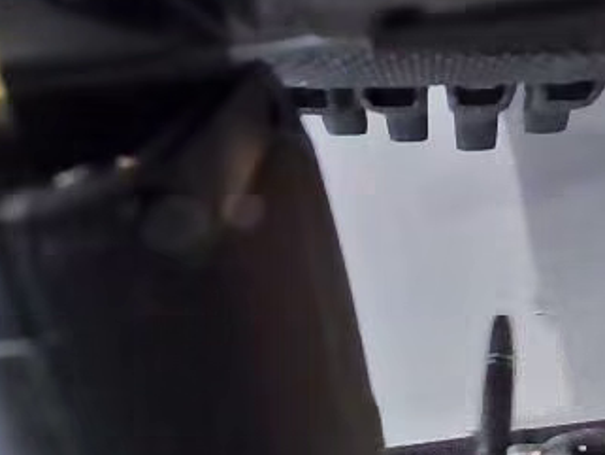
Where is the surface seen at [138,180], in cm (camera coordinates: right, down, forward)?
(-1.7, -0.5, 6.2)

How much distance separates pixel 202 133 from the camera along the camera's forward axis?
63mm

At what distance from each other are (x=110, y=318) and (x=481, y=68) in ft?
0.172

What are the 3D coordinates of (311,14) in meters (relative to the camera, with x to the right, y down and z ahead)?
(0.001, -0.021, 0.054)

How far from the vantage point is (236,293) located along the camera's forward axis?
0.236 feet

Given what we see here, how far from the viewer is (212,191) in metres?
0.068

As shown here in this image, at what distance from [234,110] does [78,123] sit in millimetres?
16

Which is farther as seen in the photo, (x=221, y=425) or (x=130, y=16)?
(x=221, y=425)

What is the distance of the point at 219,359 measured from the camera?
73 millimetres

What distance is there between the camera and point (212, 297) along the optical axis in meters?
0.070

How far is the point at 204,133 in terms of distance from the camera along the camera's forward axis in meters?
0.063

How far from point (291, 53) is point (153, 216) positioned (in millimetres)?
23

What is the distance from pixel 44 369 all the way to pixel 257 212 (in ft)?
0.094

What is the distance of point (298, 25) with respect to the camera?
56mm

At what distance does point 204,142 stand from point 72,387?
0.103ft

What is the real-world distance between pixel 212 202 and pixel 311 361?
2.8 centimetres

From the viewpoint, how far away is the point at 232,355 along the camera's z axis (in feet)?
0.241

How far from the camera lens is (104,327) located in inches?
2.70

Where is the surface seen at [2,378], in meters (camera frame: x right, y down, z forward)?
(-0.033, 0.016, 0.071)
